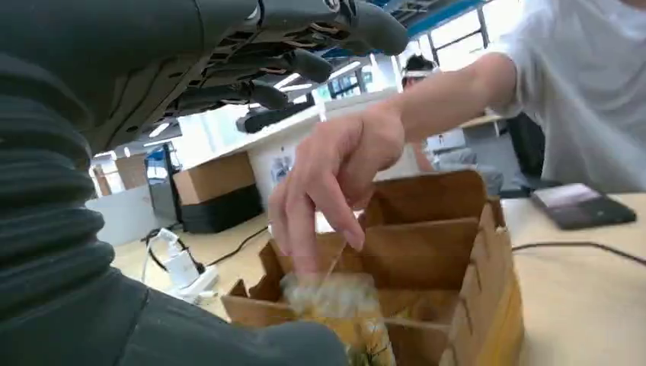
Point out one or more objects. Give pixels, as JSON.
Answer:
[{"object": "box", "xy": [457, 252]}, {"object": "blurred pale card", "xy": [329, 293]}]

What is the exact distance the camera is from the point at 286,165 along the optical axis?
3.493 ft

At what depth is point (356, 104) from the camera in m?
0.588

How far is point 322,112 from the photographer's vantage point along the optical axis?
56.0 centimetres
